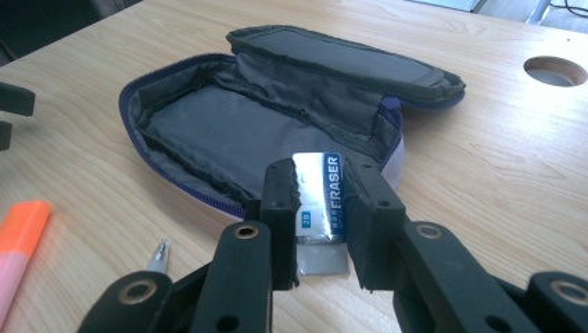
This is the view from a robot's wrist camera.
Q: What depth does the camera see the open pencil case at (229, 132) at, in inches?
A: 10.0 in
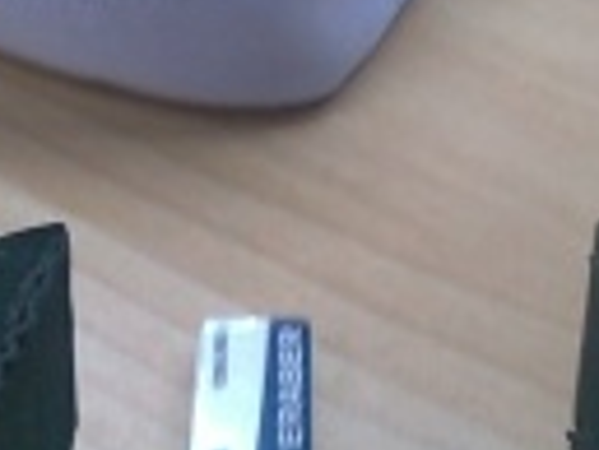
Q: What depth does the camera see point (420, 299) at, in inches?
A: 6.8 in
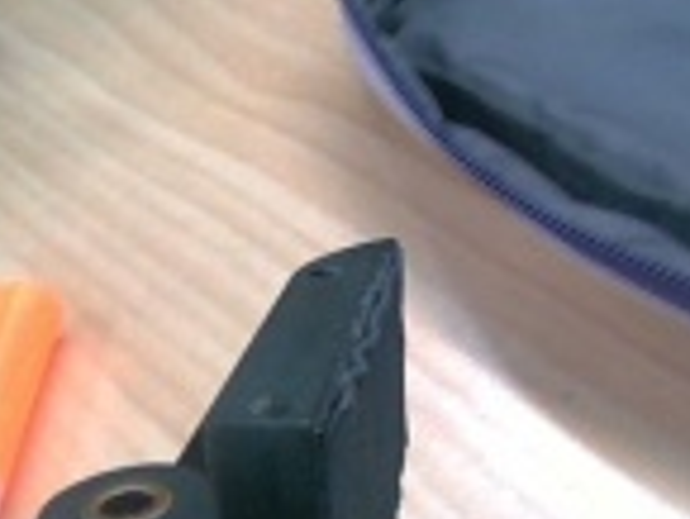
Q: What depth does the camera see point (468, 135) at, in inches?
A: 7.6 in
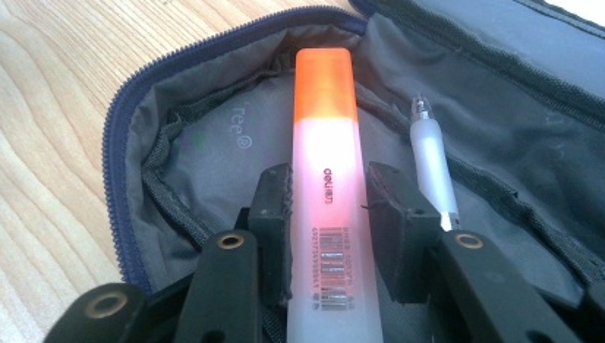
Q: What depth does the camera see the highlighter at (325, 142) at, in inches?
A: 3.9 in
